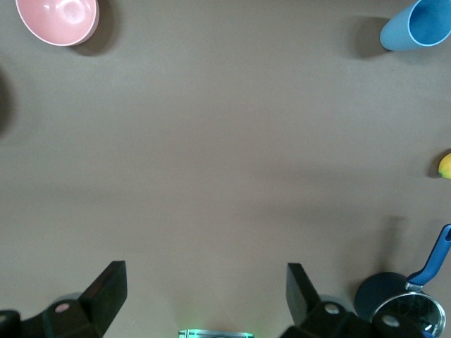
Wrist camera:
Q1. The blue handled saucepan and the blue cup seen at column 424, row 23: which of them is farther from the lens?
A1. That's the blue handled saucepan.

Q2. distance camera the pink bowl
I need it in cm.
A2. Around 50.8 cm.

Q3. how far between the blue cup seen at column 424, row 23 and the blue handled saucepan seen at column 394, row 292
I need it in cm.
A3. 54.2 cm or so.

